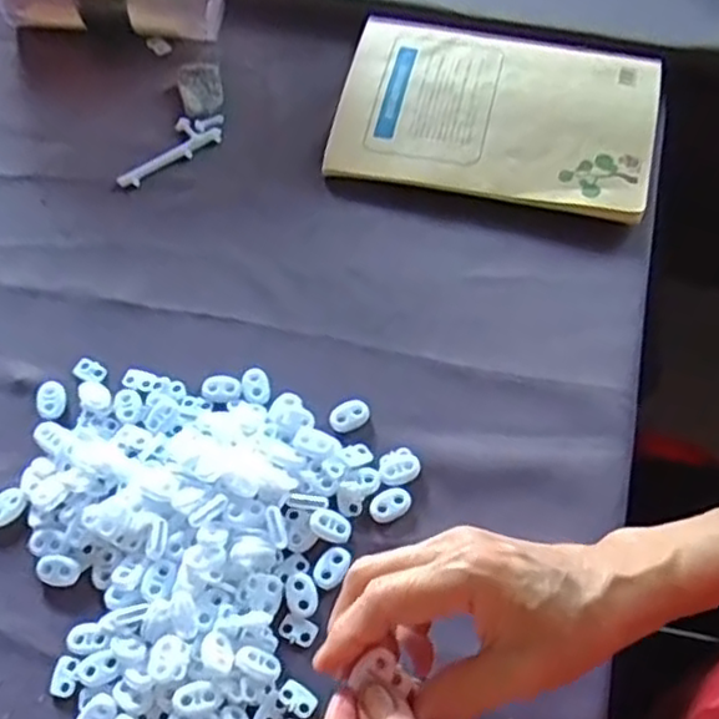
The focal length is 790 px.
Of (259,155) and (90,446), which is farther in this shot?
(259,155)

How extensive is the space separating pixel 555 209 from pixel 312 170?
0.534 feet

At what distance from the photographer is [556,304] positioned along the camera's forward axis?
19.23 inches

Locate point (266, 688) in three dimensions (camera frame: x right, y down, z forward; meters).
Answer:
(-0.044, 0.158, 0.372)

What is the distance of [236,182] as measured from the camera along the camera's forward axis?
54.7cm

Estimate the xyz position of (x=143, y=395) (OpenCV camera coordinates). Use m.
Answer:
(-0.122, 0.022, 0.463)

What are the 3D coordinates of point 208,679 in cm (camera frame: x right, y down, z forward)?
(-7.1, 15.2, 36.9)

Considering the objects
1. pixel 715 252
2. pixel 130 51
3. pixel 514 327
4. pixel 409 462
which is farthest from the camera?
pixel 715 252

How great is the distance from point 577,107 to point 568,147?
0.031m

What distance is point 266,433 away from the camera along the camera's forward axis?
0.438 metres

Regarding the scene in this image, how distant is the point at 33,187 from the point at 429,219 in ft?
0.877

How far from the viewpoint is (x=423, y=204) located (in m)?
0.525

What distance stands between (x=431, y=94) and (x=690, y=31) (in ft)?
0.688

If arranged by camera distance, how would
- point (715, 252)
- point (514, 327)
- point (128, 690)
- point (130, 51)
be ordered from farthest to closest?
point (715, 252)
point (130, 51)
point (514, 327)
point (128, 690)

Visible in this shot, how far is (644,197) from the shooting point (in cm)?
50.0

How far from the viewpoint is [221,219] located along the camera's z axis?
0.531 meters

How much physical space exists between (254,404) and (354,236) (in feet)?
0.440

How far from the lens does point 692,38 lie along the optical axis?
0.591 m

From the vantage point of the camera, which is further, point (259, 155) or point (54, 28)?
point (54, 28)

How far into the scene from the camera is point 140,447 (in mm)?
444

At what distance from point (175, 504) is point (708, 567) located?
10.23 inches

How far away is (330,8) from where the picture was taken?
2.027 ft

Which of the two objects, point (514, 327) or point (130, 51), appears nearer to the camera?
point (514, 327)
